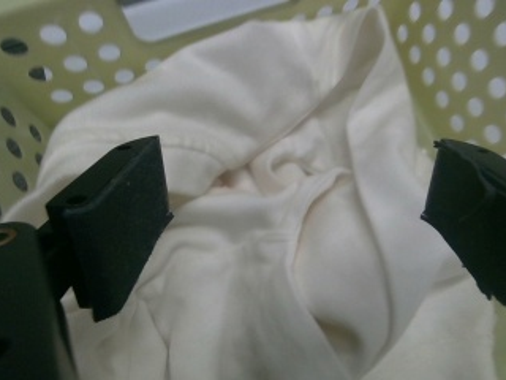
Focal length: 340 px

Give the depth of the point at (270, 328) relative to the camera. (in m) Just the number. 0.125
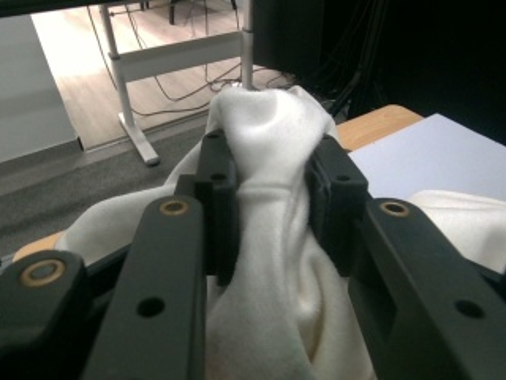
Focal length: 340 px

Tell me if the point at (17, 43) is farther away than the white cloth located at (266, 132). Yes
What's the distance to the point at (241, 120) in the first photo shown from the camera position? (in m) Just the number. 0.161
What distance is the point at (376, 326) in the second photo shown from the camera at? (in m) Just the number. 0.077
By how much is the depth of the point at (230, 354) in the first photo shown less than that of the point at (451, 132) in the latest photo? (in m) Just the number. 0.526
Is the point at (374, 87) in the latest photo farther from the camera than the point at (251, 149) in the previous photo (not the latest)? Yes
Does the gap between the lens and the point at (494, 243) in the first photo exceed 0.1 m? No
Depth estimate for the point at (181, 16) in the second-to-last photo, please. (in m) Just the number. 0.151
